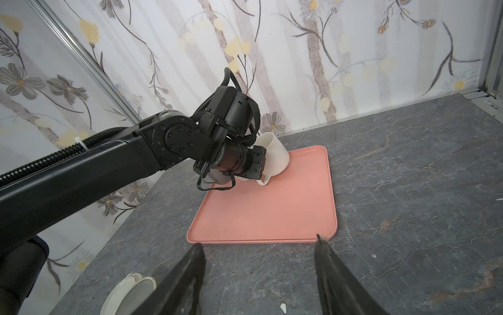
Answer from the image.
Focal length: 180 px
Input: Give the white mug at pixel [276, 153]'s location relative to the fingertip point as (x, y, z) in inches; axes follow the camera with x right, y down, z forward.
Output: (2.0, -1.8, 14.8)
